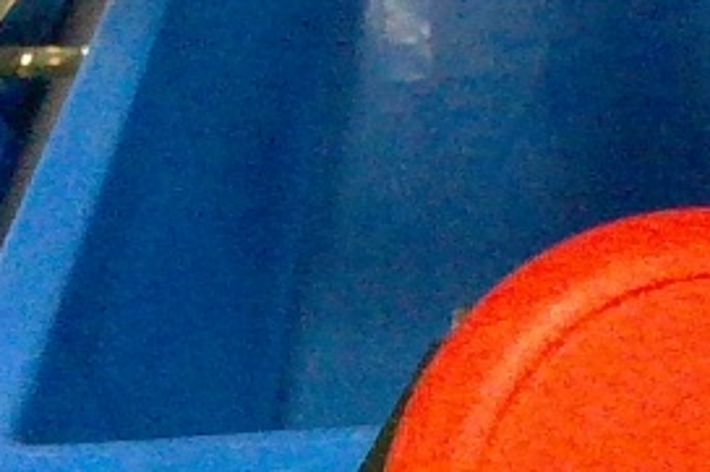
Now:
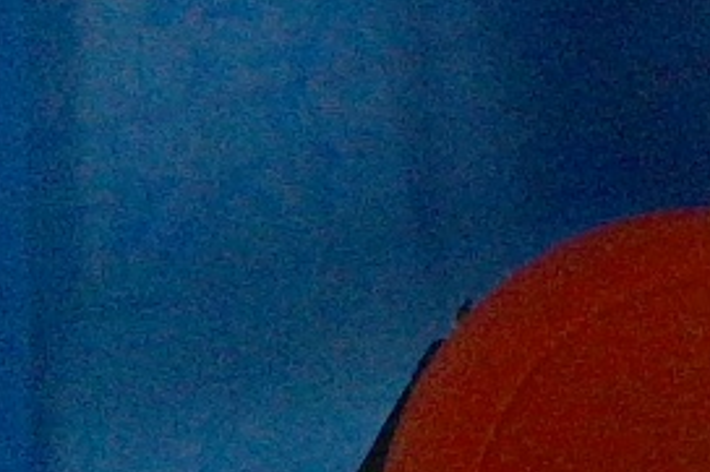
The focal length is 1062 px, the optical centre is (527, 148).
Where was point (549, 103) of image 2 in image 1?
[668, 192]
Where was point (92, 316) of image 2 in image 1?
[341, 261]
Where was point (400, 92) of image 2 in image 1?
[567, 173]
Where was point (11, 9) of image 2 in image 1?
[320, 84]
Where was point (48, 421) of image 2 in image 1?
[301, 313]
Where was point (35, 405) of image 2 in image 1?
[294, 303]
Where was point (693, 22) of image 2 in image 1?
out of view
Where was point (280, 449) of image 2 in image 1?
hidden
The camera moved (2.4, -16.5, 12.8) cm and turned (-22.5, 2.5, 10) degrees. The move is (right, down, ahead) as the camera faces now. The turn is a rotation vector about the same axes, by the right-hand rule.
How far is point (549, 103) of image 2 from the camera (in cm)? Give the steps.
Same point in image 1: (668, 192)
Lens distortion: small
Without the rotation = (668, 192) rotated by (22.5, -2.5, -10) degrees = (596, -262)
Disparity in y = -262 − 103 = -365 px
Pixels from centre = -262 − 148 = -410 px
Depth = (focal length × move down − pixels from centre × move ahead) / disparity = (1062 × (-16.5) − (-410) × 12.8) / (-365) = (-17523 − (-5248)) / (-365) = -12275 / (-365) = 33.6 cm
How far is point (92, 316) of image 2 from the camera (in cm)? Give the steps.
Same point in image 1: (341, 261)
Lens distortion: small
Without the rotation = (341, 261) rotated by (22.5, -2.5, -10) degrees = (272, -127)
Disparity in y = -127 − 316 = -443 px
Pixels from centre = -127 − 148 = -275 px
Depth = (focal length × move down − pixels from centre × move ahead) / disparity = (1062 × (-16.5) − (-275) × 12.8) / (-443) = (-17523 − (-3520)) / (-443) = -14003 / (-443) = 31.6 cm
